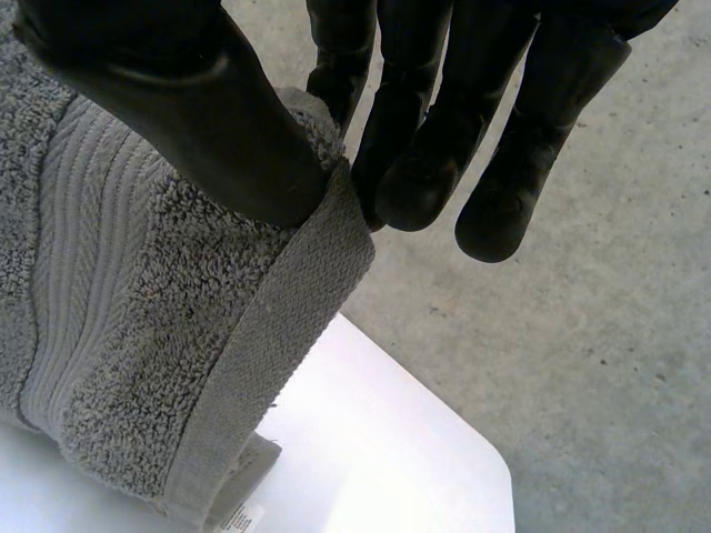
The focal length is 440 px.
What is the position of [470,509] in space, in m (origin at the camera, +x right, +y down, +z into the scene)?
(0.149, 0.308, 0.543)

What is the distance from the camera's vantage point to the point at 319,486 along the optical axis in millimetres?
451

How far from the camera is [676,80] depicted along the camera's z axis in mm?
561

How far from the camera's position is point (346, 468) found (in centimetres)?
48.7

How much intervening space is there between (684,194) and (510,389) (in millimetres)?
359

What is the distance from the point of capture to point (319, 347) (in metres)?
0.628

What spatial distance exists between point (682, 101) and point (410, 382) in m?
0.537

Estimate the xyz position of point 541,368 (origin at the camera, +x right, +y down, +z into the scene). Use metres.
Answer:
(0.284, 0.158, 0.653)

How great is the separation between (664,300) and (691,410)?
15.8 centimetres

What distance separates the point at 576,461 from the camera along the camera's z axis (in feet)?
2.141

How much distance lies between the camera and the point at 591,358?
0.631m

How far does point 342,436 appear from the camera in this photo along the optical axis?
20.50 inches

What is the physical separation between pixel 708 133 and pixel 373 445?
584 mm

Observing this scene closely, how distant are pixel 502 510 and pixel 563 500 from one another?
156 mm

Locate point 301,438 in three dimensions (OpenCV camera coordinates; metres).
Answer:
(-0.056, 0.195, 0.487)

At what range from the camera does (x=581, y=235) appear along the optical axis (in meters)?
0.617

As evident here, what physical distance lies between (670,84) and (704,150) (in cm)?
9.6

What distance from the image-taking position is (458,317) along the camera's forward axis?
68.1 cm
